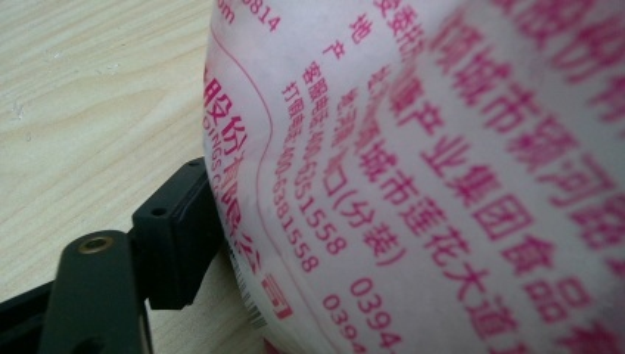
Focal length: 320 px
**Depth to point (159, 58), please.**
The estimated depth of point (159, 58) from the camera is 0.137 metres.

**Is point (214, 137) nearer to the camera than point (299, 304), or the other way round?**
Of point (299, 304) and point (214, 137), nearest the camera position is point (299, 304).

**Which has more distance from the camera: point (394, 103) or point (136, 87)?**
Comparing how far point (136, 87) and point (394, 103) are from the camera, the farther is point (136, 87).

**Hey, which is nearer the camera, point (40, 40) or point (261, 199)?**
Of the two, point (40, 40) and point (261, 199), the one nearest the camera is point (261, 199).

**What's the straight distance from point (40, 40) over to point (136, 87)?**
The segment joining point (40, 40) and point (136, 87) has a length of 0.056 metres.

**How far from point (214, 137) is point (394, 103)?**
The vector from point (394, 103) to point (214, 137) has a length of 0.052 metres.

